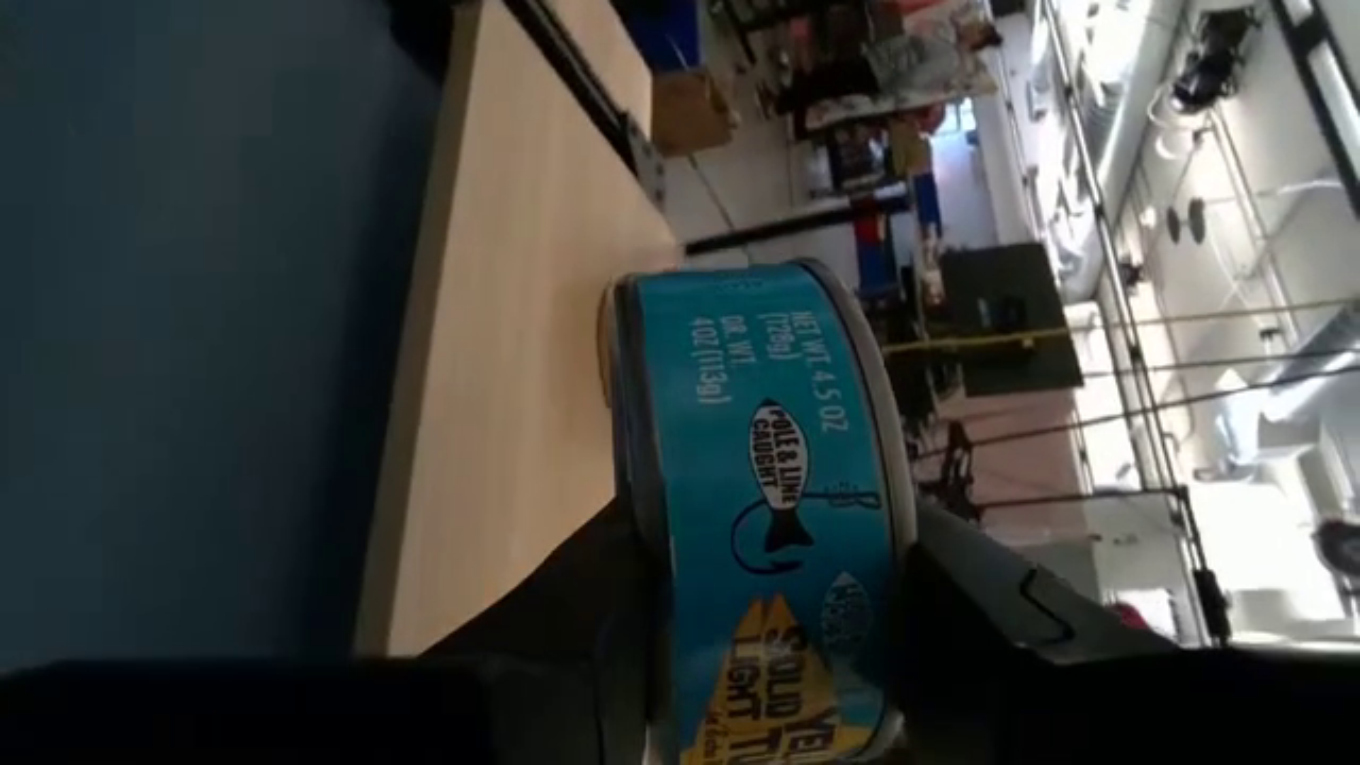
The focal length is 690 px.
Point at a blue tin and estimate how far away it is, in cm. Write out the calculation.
Position in the image: (759, 530)
Edge pixels: (639, 528), (912, 504)
Span in pixels = sqrt((912 - 639)^2 + (528 - 504)^2) = 274 px
True span: about 3.4 cm
Depth = focal length * true span / span in pixels = 690 * 3.4 / 274 = 8.6 cm
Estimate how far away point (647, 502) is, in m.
0.08
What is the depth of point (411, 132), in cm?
27.4
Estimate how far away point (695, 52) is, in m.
2.79
